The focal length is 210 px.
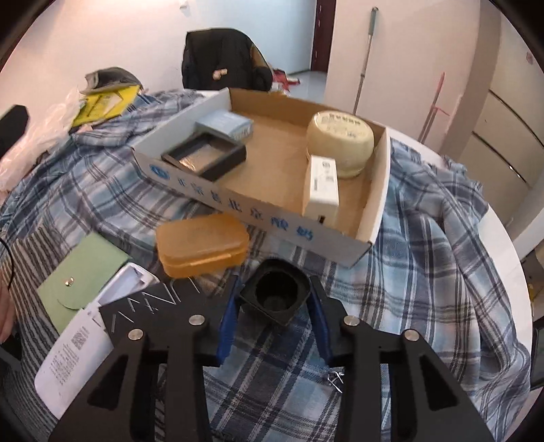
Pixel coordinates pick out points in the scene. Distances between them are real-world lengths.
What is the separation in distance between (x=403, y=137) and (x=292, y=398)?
1.342 ft

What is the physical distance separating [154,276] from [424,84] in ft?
5.14

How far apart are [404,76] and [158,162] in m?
1.49

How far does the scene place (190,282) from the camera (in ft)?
0.40

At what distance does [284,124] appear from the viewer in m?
0.27

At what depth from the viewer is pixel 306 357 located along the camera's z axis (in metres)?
0.11

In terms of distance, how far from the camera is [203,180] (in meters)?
0.15

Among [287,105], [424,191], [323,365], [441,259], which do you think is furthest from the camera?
[287,105]

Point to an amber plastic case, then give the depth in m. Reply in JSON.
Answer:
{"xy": [201, 245], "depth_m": 0.124}

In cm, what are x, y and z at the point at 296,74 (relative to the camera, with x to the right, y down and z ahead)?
(45.6, -275.0, 303.1)

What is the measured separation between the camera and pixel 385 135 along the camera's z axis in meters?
0.20

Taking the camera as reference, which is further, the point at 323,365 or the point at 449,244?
the point at 449,244

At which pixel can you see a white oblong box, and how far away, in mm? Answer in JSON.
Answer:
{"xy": [321, 187], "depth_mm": 137}

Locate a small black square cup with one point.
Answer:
[275,296]

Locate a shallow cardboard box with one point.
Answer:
[374,204]

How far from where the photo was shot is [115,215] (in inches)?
6.81

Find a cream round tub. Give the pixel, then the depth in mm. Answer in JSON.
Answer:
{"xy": [340, 143], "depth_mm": 176}

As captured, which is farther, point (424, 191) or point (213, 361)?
point (424, 191)

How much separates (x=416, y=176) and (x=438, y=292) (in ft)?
0.47

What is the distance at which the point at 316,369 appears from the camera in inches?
4.28

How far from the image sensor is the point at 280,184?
0.20 metres

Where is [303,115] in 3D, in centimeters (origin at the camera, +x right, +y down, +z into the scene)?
(4.4, -15.3, 25.5)

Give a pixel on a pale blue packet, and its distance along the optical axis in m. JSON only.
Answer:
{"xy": [224, 124], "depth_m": 0.233}
